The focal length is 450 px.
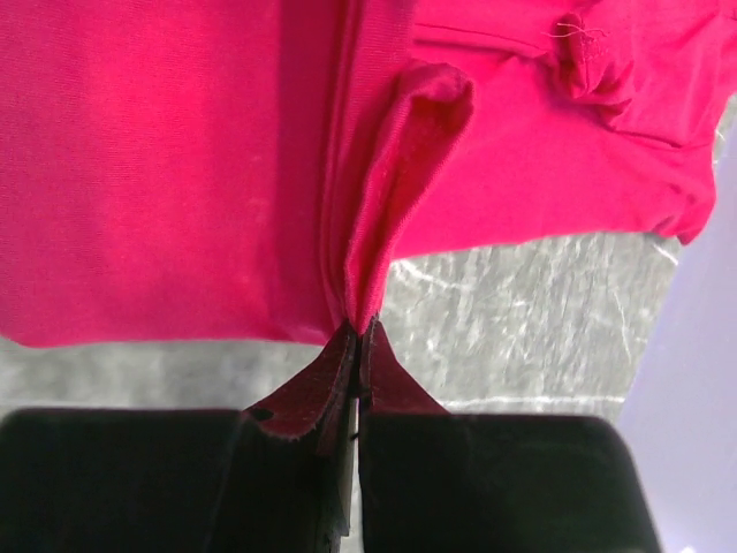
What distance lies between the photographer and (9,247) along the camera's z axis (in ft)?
0.444

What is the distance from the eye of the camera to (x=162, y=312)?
0.165 meters

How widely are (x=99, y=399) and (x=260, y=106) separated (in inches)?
4.96

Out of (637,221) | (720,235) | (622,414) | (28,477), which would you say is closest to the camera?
(28,477)

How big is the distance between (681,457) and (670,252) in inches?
7.87

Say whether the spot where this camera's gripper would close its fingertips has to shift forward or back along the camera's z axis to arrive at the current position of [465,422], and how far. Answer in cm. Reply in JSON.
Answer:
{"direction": "back", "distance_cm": 11.6}

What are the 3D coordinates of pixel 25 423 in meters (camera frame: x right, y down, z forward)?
(-0.026, 0.011, 0.034)

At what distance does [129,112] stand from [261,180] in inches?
1.80

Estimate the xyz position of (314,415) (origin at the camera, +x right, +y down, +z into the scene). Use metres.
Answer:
(-0.010, 0.023, 0.074)

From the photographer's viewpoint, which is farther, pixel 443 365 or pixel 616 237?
pixel 616 237

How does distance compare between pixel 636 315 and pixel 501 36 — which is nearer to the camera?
pixel 501 36

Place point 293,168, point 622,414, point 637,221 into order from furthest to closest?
point 622,414 → point 637,221 → point 293,168

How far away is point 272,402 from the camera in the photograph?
8.1 cm

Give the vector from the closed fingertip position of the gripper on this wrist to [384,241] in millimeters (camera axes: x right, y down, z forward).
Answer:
(7, -29, 3)

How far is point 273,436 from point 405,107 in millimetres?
125

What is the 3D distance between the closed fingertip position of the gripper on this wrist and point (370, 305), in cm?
0.9

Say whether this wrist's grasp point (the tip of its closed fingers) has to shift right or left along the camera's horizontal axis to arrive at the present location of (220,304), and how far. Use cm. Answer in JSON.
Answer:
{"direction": "left", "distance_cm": 5.5}

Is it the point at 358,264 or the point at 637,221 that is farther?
the point at 637,221

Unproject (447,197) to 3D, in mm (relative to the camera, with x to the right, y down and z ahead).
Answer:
(34, -37, 220)

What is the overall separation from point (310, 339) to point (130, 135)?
0.318 feet

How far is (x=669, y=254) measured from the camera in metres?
0.398

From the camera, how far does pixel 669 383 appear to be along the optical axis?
0.432 metres

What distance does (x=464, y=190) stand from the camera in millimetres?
225

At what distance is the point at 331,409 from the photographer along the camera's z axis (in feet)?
0.257

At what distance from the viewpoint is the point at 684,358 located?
419mm

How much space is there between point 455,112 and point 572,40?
9.3cm

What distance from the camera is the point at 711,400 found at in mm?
404
